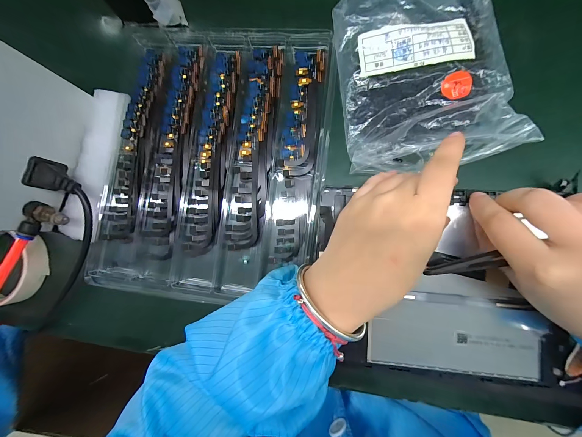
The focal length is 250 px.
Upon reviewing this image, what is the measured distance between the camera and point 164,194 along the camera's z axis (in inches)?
9.53

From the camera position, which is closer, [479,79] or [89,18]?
[479,79]

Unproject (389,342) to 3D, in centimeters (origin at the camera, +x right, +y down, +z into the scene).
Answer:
(8.1, 10.2, 20.3)

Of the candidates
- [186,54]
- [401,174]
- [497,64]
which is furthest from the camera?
[186,54]

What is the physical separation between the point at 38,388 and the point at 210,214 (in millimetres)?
567

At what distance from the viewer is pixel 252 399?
0.140 meters

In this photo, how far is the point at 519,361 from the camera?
19.0 centimetres

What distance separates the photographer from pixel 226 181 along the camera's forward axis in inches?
9.36

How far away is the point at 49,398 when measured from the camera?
0.489 m

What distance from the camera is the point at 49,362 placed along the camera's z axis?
475 millimetres

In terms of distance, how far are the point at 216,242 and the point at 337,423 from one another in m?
0.212

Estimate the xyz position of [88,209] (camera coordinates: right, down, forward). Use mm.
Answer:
(-195, -8, 237)

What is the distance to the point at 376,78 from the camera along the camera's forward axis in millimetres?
222

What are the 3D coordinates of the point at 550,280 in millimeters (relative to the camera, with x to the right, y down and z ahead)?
(142, 34, 135)

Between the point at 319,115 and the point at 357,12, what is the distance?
3.57 inches

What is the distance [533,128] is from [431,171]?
110 millimetres

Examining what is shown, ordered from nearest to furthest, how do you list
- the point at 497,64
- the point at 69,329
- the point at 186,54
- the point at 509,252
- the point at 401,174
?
the point at 509,252
the point at 401,174
the point at 497,64
the point at 186,54
the point at 69,329

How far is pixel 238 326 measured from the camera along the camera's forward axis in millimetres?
165

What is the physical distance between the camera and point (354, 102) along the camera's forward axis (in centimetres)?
22.8

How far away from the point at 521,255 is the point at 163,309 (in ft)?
1.327

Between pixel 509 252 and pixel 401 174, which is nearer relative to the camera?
pixel 509 252

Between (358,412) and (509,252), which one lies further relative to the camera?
(358,412)

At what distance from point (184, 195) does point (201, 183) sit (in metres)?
0.020
